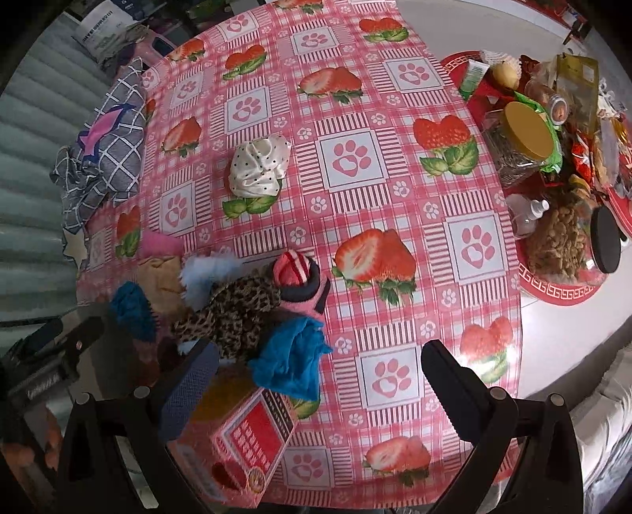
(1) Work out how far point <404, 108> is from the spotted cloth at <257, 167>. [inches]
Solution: Close to 7.9 inches.
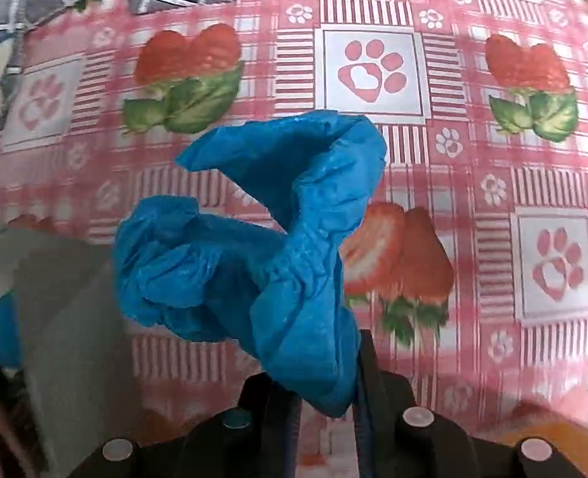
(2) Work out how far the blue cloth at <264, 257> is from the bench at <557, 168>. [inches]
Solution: Close to 9.2 inches.
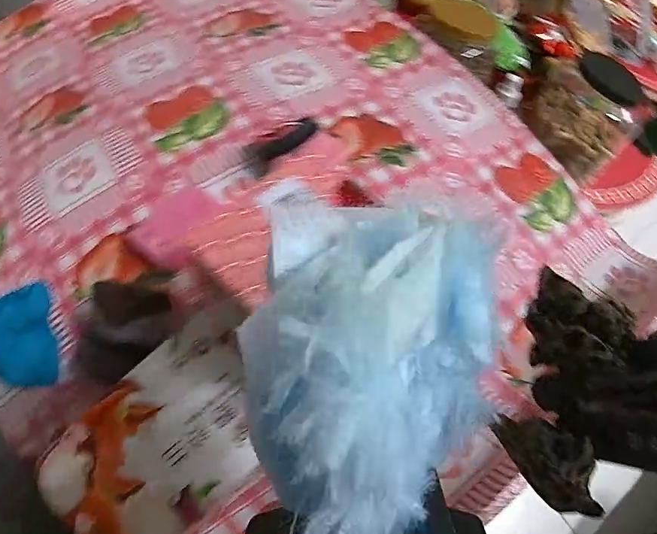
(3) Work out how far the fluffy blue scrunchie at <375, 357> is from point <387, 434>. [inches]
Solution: Close to 0.6 inches.
